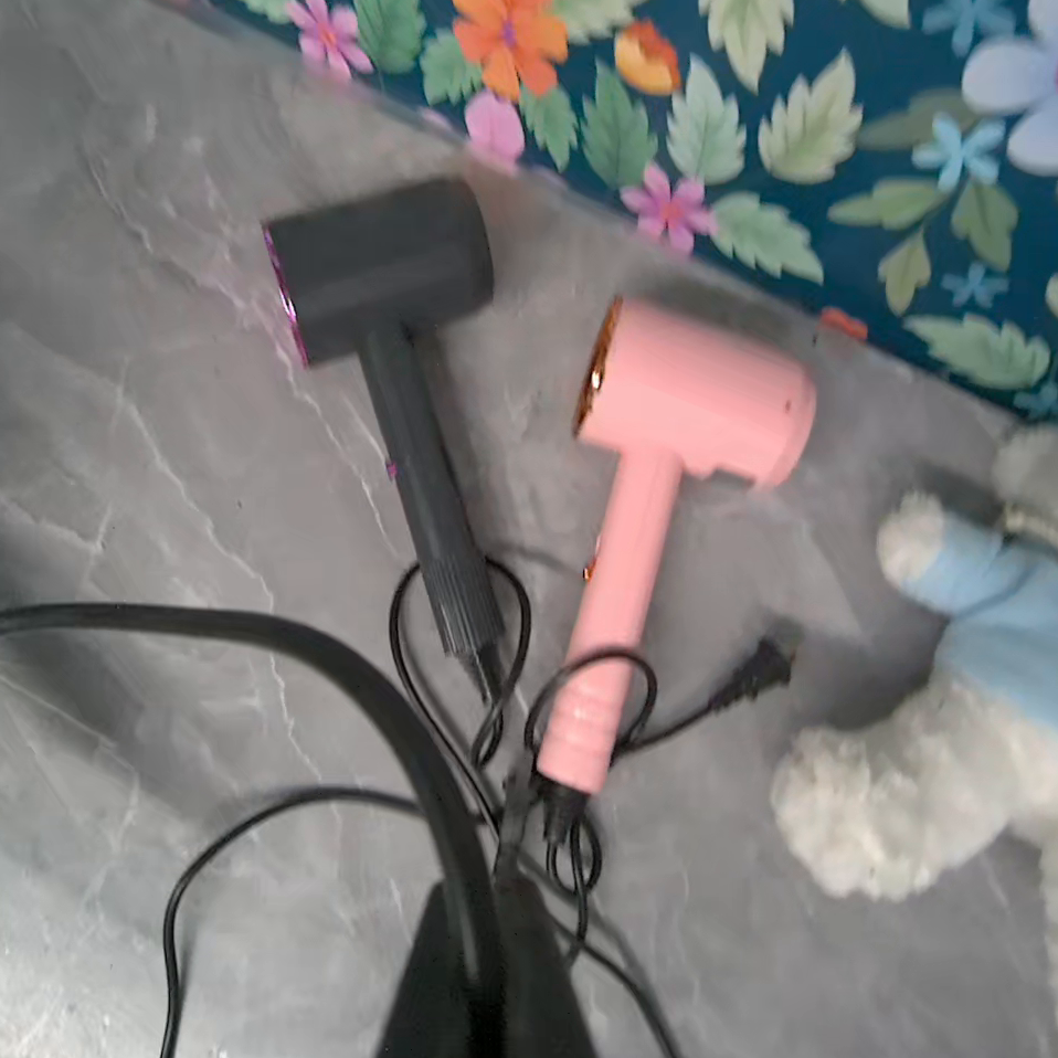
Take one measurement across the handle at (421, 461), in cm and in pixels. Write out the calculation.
True size ≈ 16.8 cm
Endpoints: (380, 326), (480, 657)
Size in pixels = √((480 - 380)² + (657 - 326)²) = 346 px
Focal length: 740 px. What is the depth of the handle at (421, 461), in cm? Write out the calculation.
Distance from the camera = focal length × true size / size in pixels = 740 × 16.8 / 346 = 35.9 cm
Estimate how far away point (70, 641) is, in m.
0.394
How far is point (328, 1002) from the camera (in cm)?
35.9
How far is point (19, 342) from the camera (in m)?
0.435
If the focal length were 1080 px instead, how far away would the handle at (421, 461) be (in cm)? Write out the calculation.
Distance from the camera = focal length × true size / size in pixels = 1080 × 16.8 / 346 = 52.4 cm
